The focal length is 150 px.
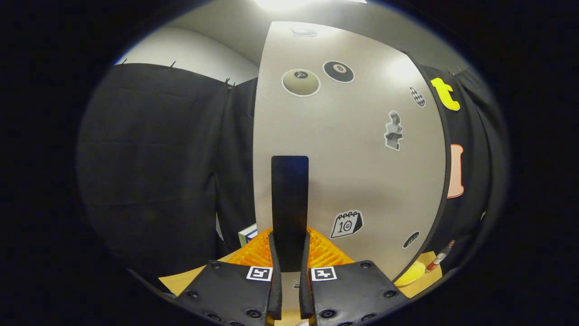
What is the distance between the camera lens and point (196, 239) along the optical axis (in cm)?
71.9

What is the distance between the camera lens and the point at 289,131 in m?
0.148

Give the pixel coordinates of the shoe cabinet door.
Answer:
(362, 149)

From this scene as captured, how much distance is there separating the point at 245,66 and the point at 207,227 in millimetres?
1660

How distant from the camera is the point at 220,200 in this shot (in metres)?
0.897

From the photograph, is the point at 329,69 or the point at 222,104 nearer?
the point at 329,69

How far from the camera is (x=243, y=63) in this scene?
3.482 ft

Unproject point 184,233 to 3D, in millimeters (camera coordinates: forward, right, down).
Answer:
(660, -693, 468)

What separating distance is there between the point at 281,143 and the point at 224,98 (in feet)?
3.574

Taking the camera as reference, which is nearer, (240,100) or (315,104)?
(315,104)

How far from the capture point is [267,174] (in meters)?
0.146

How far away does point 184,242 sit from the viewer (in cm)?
63.7

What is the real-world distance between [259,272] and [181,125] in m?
0.992

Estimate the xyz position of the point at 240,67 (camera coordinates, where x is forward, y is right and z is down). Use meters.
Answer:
(1.046, -0.524, -1.133)

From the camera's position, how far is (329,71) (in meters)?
0.150

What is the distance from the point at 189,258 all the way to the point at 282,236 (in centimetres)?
105.8

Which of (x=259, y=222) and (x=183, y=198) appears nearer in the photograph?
(x=259, y=222)

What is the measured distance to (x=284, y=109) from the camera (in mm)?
146
